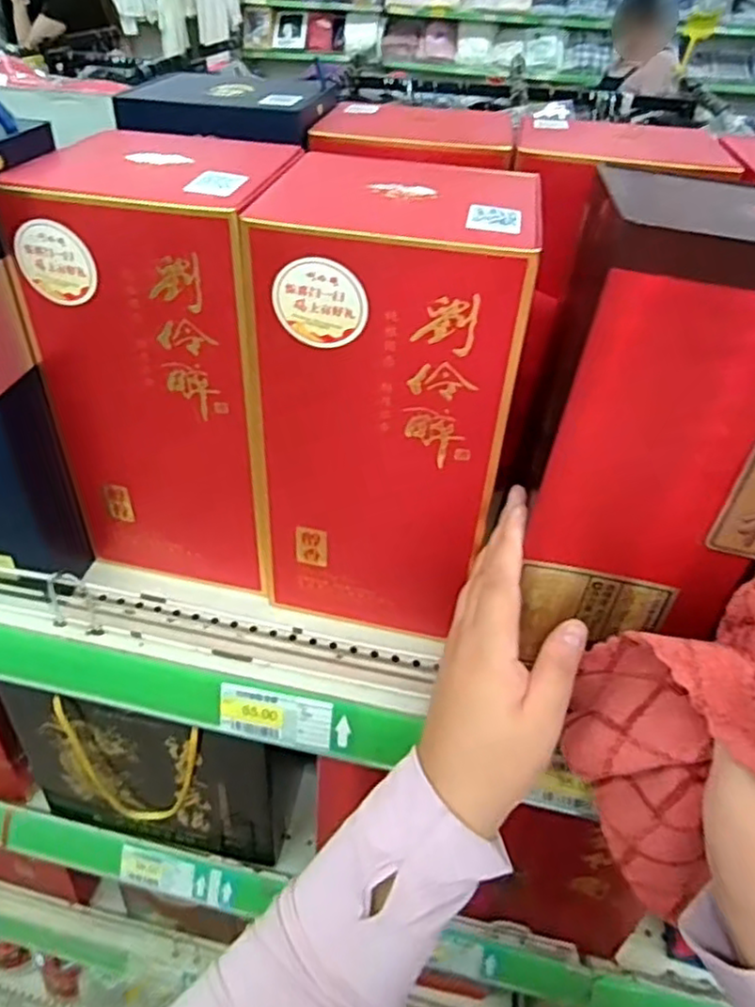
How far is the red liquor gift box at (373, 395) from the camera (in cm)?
43.4
